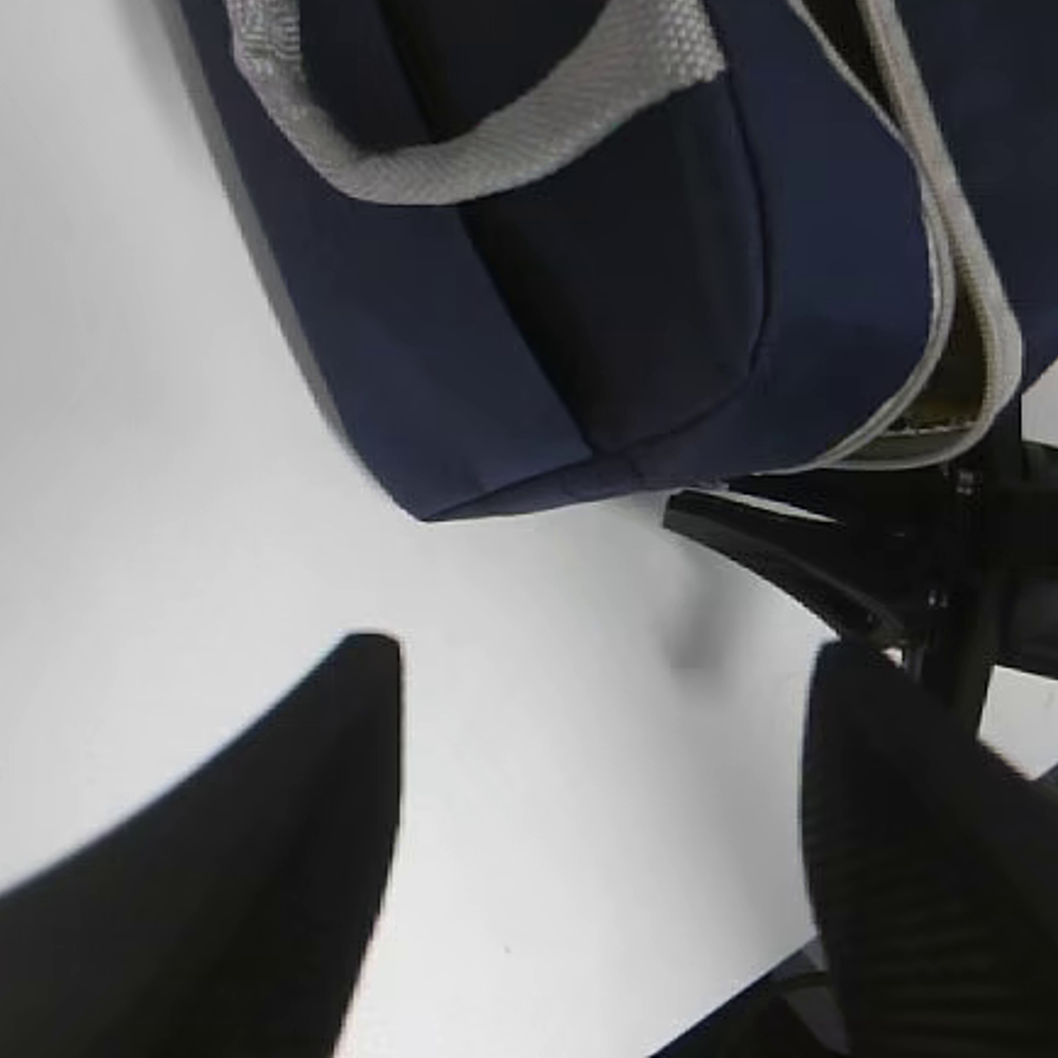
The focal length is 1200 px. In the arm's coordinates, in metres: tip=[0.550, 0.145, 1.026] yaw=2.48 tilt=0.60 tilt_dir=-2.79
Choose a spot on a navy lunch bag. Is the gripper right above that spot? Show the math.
Navy lunch bag: pixel (649, 186)
Where the gripper would land: (308, 639)
Offset right in the image ≈ 0.031 m
Offset up in the image ≈ 0.084 m
Image right, in the arm's axes = (cos(yaw), sin(yaw)) = (cos(2.48), sin(2.48)) = (-0.789, 0.614)
Image up, in the arm's axes = (-sin(yaw), cos(yaw)) = (-0.614, -0.789)
Move = offset right × image right + offset up × image up = 0.031 × (-0.789, 0.614) + 0.084 × (-0.614, -0.789) = (-0.076, -0.047) m
Target = tip + move = (0.550, 0.145) + (-0.076, -0.047) = (0.474, 0.098) m
Distance to move = √((-0.076)² + (-0.047)²) = 0.089 m
Lined up (within 0.02 m)? 0.089 ≥ 0.02, so no
